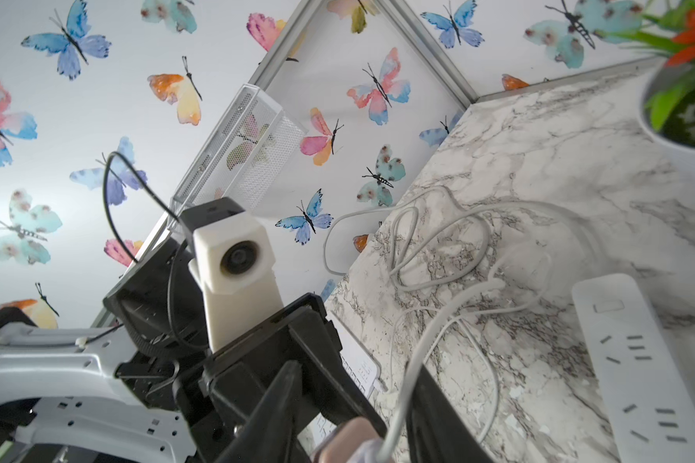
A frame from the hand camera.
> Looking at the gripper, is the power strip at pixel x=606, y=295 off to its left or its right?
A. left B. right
B
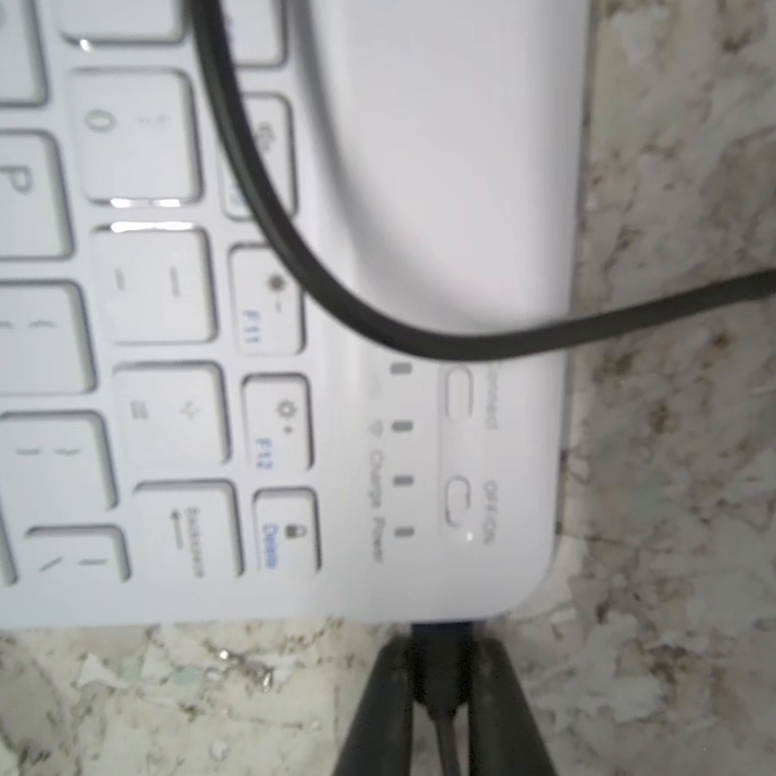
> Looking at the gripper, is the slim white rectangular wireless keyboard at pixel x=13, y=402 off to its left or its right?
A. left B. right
A
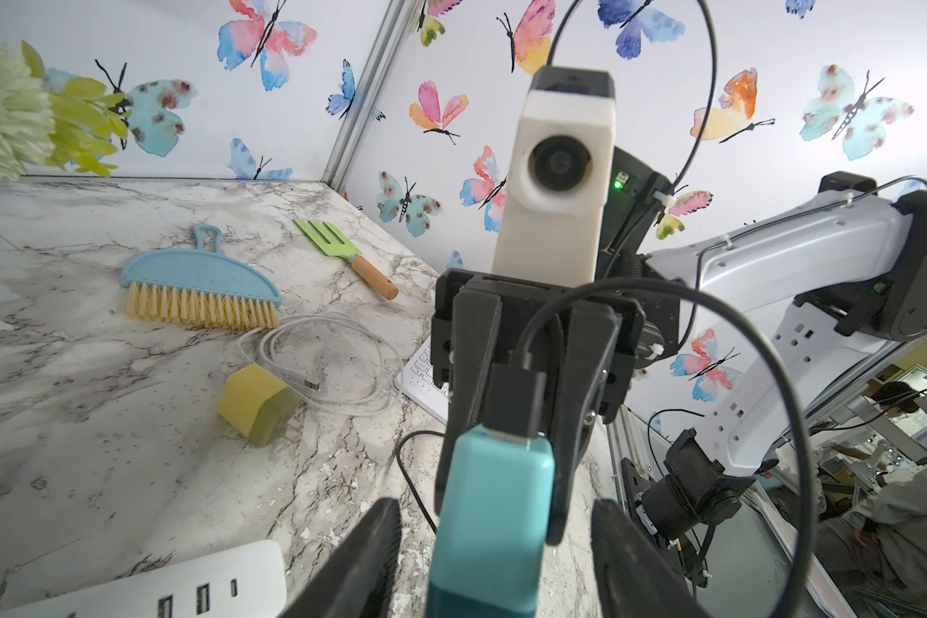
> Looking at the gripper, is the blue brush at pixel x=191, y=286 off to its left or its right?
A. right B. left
B
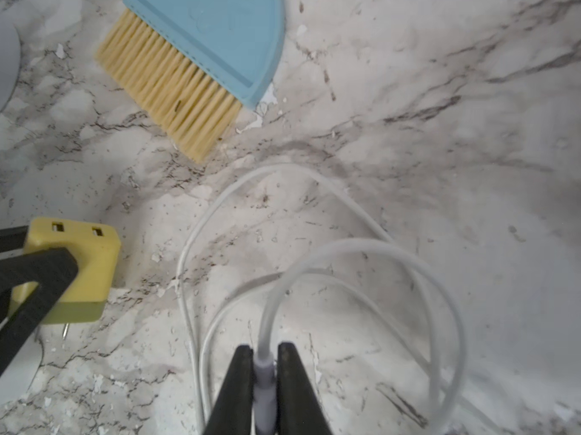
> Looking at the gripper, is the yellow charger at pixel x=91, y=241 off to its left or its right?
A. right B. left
B
